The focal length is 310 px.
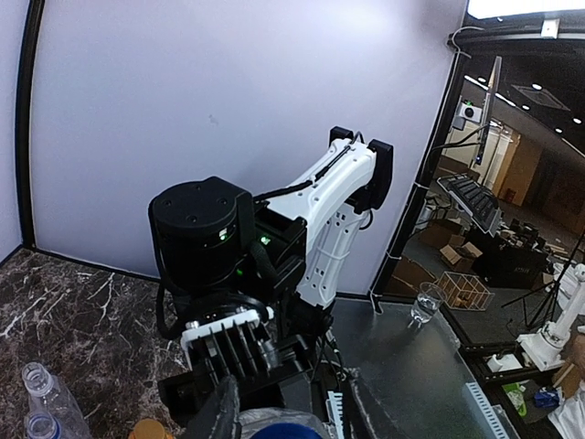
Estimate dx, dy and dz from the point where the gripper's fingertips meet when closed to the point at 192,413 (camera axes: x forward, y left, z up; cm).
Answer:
(6.9, 5.9, -6.4)

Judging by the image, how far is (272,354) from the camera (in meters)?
0.118

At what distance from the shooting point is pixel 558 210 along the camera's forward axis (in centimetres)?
385.8

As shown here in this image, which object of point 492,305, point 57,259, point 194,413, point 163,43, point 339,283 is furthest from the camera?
point 492,305

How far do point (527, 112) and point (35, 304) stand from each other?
582.1 cm

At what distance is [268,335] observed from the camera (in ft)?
0.404

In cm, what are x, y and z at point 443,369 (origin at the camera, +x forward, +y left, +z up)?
(64.8, -39.2, -36.8)

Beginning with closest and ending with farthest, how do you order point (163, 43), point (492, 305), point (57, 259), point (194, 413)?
point (194, 413)
point (163, 43)
point (57, 259)
point (492, 305)

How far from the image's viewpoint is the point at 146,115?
0.618m

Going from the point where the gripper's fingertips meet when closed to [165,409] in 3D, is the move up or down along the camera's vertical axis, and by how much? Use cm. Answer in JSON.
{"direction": "down", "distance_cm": 25.1}

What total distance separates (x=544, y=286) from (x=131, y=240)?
4.218m

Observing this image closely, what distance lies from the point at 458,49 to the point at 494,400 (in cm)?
84.6

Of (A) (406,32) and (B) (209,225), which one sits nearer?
(B) (209,225)

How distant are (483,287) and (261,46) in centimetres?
293.8

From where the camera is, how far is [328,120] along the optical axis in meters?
0.656

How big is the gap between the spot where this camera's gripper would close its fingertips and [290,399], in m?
0.083

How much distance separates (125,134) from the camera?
63.0cm

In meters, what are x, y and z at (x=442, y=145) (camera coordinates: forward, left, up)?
(0.674, -0.378, 0.179)

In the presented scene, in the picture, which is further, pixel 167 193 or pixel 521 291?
pixel 521 291

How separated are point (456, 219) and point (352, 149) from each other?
3635 mm

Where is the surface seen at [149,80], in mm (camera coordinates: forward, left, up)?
(586, 292, 300)

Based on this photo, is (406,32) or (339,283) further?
(339,283)

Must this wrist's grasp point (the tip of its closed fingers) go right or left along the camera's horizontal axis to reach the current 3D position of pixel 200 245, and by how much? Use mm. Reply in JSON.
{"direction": "left", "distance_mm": 55}

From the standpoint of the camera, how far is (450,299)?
8.180 ft

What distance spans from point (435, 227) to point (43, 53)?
12.306 ft

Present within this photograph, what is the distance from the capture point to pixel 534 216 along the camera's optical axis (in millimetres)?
4114

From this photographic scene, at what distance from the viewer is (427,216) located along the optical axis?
0.759 m
